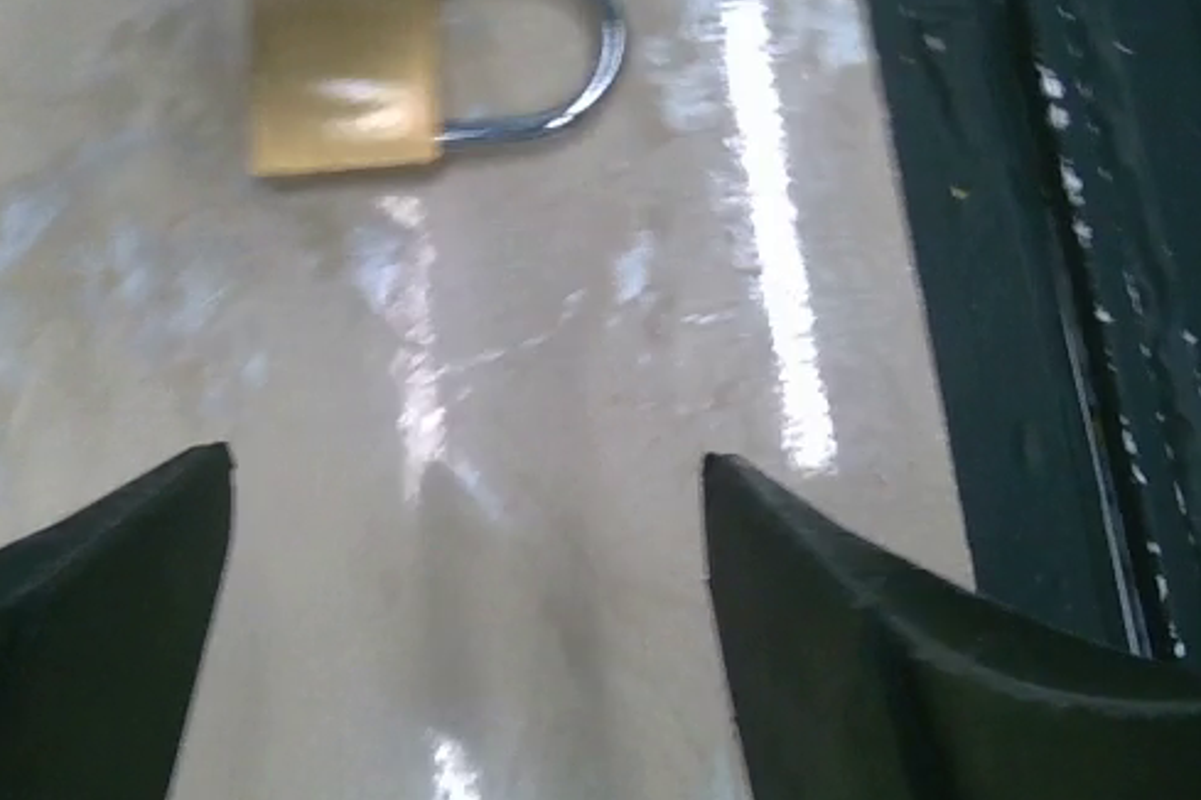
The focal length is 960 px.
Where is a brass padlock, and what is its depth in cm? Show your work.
Position in the image: (342, 94)
Edges: (251, 62), (626, 29)
Span in pixels = sqrt((626 - 251)^2 + (62 - 29)^2) = 376 px
True span: about 10.1 cm
Depth = focal length * true span / span in pixels = 960 * 10.1 / 376 = 25.8 cm
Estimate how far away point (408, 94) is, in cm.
24.7
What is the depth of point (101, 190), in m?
0.27
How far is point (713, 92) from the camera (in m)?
0.26
